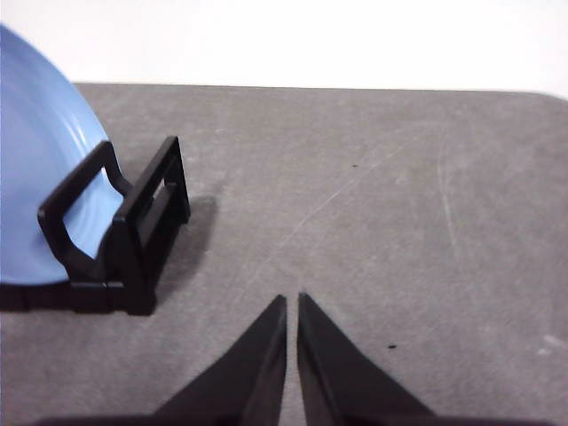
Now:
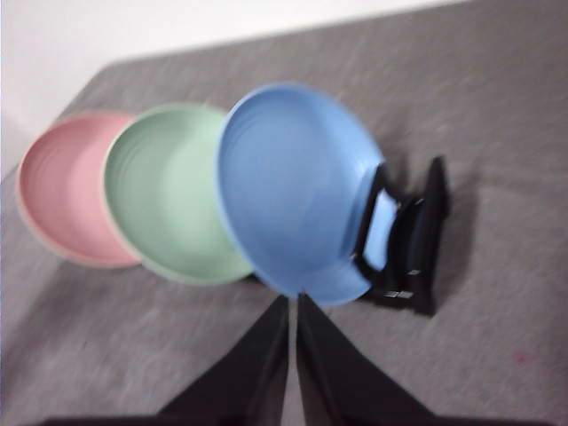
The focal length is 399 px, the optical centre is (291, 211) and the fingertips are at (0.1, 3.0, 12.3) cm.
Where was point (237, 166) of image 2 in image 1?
out of view
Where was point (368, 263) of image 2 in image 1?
[67, 238]
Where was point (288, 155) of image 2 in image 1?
out of view
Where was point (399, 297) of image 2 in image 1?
[106, 288]
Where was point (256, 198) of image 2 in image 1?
out of view
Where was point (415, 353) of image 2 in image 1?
[120, 358]
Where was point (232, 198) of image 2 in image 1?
out of view
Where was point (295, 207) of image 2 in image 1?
out of view
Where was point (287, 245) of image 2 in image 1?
out of view
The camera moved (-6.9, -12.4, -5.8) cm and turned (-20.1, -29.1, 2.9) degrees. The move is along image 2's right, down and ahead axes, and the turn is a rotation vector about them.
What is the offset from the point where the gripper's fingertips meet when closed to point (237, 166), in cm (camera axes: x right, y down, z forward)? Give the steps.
In image 1: out of view, so can't triangulate
Depth by eye ~ 33.8 cm
Right of the camera = (x - centre x) * depth / focal length = (237 - 291) * 33.8 / 399 = -4.6 cm
Down from the camera = (y - centre y) * depth / focal length = (166 - 211) * 33.8 / 399 = -3.8 cm
Offset = (right, down, depth) - fingertips = (-4.6, -3.8, 33.8) - (0.1, 3.0, 12.3) = (-4.7, -6.8, 21.5) cm
Between the fingers? no
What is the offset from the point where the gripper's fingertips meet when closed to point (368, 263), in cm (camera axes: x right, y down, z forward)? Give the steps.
In image 1: (67, 238)
Lens distortion: small
Corrected for the turn = (67, 238) rotated by (20.1, 29.1, -2.9) degrees = (286, 103)
Parallax in y = 103 - 263 = -160 px
Pixels from centre = 103 - 211 = -108 px
Depth = (focal length * move down - pixels from centre * move ahead) / parallax = (399 * (-12.4) - (-108) * (-5.8)) / (-160) = (-4947.6 - 626.4) / (-160) = -5574 / (-160) = 34.8 cm
Right of the camera = (x - centre x) * depth / focal length = (368 - 291) * 34.8 / 399 = 6.7 cm
Down from the camera = (y - centre y) * depth / focal length = (263 - 211) * 34.8 / 399 = 4.5 cm
Offset = (right, down, depth) - fingertips = (6.7, 4.5, 34.8) - (0.1, 3.0, 12.3) = (6.6, 1.5, 22.5) cm
Between the fingers? no
